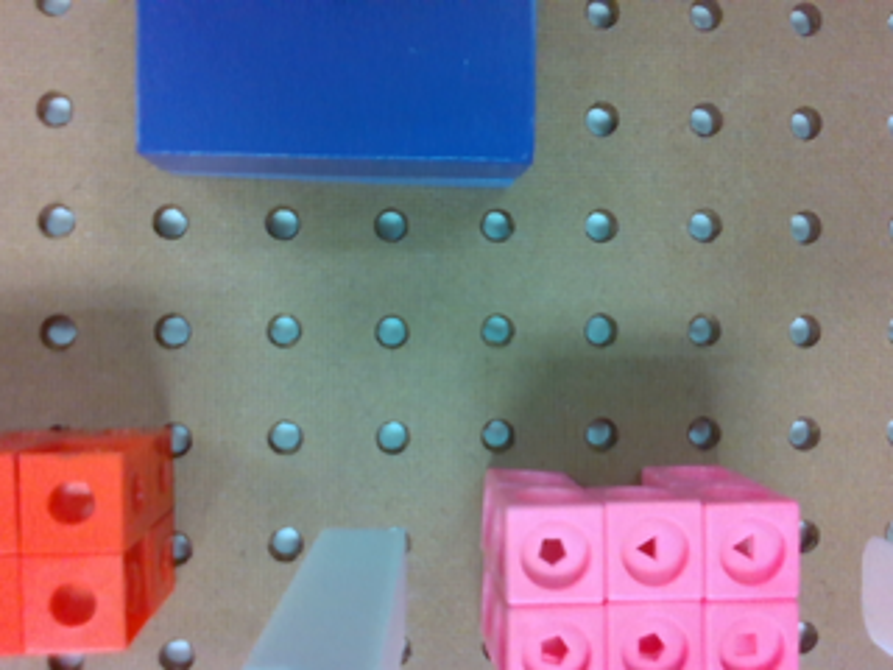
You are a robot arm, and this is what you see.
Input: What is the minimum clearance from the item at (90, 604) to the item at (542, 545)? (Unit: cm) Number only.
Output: 7.0
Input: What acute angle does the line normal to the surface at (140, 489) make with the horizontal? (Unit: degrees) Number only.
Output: 1
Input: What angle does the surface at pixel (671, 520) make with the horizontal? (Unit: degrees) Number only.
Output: 13
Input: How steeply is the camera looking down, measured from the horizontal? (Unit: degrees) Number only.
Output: 85
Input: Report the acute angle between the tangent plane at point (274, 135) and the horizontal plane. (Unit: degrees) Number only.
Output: 0
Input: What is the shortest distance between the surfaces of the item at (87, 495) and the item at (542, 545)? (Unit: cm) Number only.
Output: 7.0
